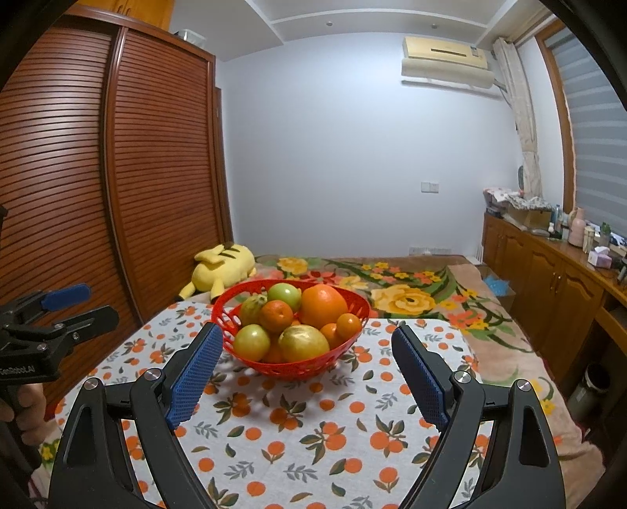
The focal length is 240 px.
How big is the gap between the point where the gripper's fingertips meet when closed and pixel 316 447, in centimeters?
21.3

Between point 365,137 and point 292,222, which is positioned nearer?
point 365,137

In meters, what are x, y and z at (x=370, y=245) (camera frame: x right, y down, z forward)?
(0.598, -0.138, 2.217)

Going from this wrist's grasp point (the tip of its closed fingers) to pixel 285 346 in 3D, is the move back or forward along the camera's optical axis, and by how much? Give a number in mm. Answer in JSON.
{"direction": "forward", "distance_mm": 157}

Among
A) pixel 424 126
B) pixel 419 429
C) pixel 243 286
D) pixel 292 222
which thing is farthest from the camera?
pixel 292 222

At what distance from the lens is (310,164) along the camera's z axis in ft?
6.812

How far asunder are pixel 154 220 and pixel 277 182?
58.89 inches

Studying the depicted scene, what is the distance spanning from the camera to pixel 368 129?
1.840 metres

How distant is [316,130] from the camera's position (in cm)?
195.0

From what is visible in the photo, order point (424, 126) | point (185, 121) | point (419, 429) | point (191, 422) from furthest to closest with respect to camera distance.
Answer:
point (424, 126) → point (185, 121) → point (191, 422) → point (419, 429)

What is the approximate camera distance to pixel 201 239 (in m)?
1.216

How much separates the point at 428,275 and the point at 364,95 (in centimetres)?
162.2

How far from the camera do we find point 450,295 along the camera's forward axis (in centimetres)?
101.2

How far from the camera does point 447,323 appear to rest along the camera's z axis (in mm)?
430

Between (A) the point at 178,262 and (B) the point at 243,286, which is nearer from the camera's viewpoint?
(B) the point at 243,286

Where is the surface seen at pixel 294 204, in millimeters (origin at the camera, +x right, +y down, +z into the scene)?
(-117, -526, 2254)

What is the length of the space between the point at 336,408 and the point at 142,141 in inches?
43.42

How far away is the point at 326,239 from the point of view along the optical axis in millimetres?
2301

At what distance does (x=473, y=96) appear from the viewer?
143.4 centimetres

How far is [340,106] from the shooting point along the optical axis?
181.4cm

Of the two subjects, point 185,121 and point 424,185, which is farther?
point 424,185

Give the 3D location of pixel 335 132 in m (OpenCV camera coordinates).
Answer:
(0.252, -1.131, 1.918)

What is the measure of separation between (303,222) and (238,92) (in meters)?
1.524

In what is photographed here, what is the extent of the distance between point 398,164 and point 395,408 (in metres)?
2.040

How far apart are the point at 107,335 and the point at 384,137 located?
7.550ft

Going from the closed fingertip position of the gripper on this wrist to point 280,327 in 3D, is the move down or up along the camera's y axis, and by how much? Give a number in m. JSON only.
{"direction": "down", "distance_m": 0.054}

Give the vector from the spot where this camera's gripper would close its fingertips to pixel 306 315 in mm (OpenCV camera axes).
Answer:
(-2, 49, 236)
